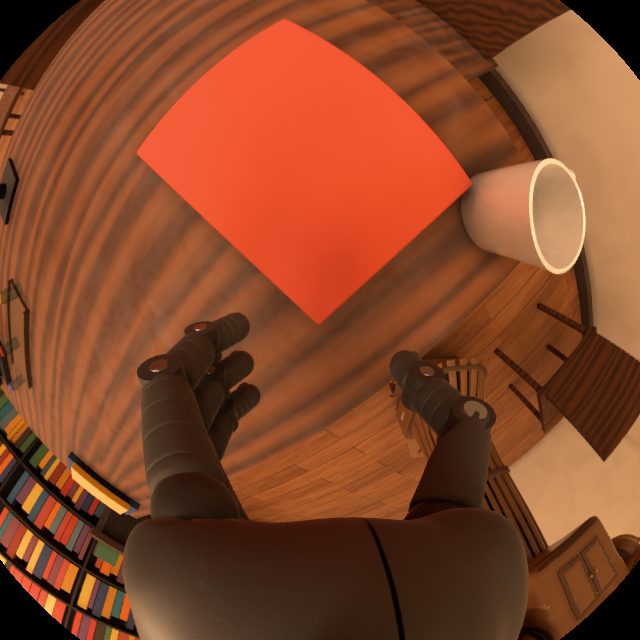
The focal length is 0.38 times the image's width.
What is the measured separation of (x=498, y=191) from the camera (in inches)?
5.13

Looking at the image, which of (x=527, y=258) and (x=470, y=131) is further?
(x=470, y=131)

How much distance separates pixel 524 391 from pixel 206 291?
6.710 ft

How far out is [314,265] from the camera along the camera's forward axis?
0.18 m

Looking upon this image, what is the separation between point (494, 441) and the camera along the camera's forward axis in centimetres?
149.5

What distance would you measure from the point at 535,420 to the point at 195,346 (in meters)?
2.65

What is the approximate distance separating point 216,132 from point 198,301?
0.16 metres

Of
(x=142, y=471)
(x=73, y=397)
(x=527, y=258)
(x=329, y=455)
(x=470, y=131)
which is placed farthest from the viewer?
(x=329, y=455)

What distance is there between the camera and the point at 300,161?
152 millimetres

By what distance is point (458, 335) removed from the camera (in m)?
1.08

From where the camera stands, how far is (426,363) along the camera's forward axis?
0.379 feet

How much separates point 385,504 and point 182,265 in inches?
98.34

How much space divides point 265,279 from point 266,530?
204 mm

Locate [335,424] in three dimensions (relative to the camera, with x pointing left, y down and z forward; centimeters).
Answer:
(-8.8, 59.0, 127.2)

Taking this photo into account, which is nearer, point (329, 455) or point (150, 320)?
point (150, 320)

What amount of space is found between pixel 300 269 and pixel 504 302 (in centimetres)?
130.4

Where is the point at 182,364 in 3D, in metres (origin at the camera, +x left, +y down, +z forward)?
(0.046, 0.015, 0.071)

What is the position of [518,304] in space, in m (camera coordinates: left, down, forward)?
(-1.111, -0.087, 1.027)

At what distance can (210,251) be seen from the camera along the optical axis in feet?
0.66

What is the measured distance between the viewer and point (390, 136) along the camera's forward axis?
0.14 metres

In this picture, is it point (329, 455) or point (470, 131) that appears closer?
point (470, 131)

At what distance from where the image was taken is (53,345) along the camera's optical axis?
9.28 inches

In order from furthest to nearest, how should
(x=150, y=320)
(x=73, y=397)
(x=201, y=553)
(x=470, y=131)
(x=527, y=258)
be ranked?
(x=73, y=397) > (x=150, y=320) > (x=470, y=131) > (x=527, y=258) > (x=201, y=553)
